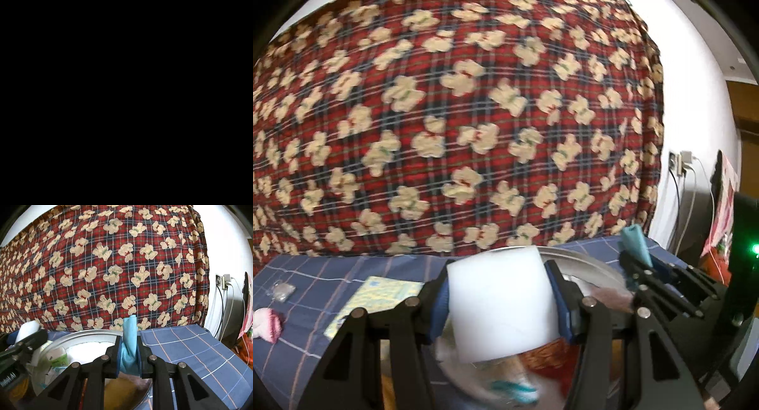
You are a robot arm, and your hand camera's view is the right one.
excess range of the red plaid blanket at pixel (455, 125) relative to the white foam block at pixel (502, 299) (centimetres) = 22.4
true distance the red plaid blanket at pixel (455, 125) to the white foam block at pixel (502, 299) (centimetres) = 31.3
pixel (519, 91) behind pixel (371, 322) (depth) (centimetres) = 26.1
measured depth of pixel (472, 125) (centimetres) = 32.2
